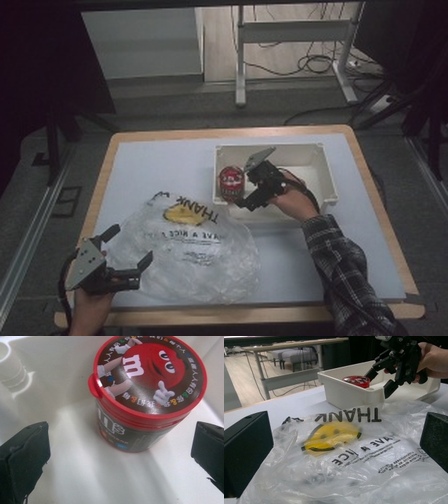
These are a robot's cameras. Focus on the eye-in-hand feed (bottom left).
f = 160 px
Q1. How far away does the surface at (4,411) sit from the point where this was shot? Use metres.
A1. It's roughly 0.086 metres from the lens.

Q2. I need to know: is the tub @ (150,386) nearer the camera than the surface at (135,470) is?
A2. Yes.

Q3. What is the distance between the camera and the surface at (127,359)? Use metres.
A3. About 0.088 metres from the camera.

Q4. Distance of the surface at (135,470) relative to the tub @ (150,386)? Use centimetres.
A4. roughly 8.2 centimetres

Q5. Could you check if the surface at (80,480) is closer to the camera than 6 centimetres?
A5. No.

